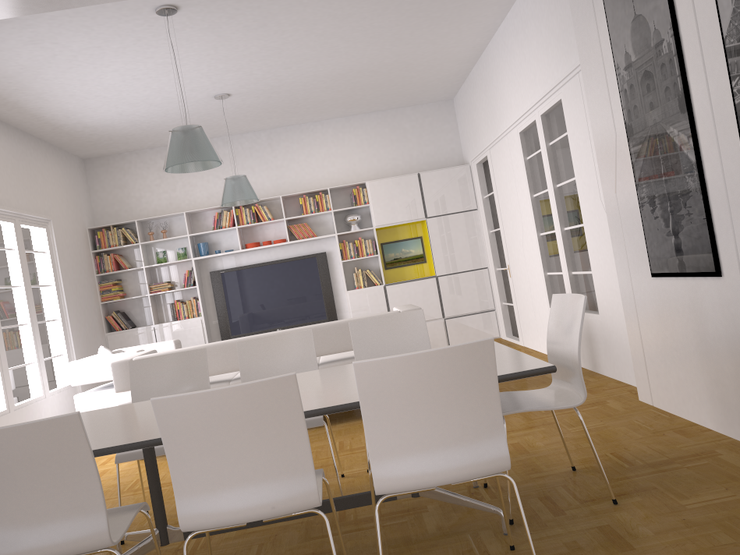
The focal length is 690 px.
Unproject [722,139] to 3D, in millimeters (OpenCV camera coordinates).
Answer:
(1693, -661, 3306)

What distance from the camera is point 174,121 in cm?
864

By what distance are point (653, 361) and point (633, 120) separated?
1561mm

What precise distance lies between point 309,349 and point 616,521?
6.65ft

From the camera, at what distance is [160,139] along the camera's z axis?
30.9 ft

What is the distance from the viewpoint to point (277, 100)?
336 inches

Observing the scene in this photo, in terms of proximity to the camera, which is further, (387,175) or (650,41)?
(387,175)

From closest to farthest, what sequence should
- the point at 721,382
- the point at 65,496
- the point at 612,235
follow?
1. the point at 65,496
2. the point at 721,382
3. the point at 612,235

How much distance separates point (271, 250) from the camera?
9855 millimetres

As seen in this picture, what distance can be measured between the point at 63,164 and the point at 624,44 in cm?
738

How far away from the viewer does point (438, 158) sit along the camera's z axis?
1005 centimetres

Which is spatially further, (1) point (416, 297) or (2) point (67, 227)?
(1) point (416, 297)

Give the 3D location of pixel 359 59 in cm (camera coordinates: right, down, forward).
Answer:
(-12, -235, 744)

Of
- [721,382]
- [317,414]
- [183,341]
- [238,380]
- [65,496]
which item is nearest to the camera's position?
[65,496]

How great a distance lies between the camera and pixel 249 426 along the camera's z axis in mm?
2265

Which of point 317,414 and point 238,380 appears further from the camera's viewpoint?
point 238,380

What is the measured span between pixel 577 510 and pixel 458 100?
7557 mm

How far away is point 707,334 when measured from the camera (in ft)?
12.4

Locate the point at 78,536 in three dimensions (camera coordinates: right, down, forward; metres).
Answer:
(-0.95, 0.85, 2.28)

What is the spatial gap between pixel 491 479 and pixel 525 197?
4.18 meters

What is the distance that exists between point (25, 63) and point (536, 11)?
445cm

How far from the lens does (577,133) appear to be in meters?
5.55

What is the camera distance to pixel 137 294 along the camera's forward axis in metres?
9.77
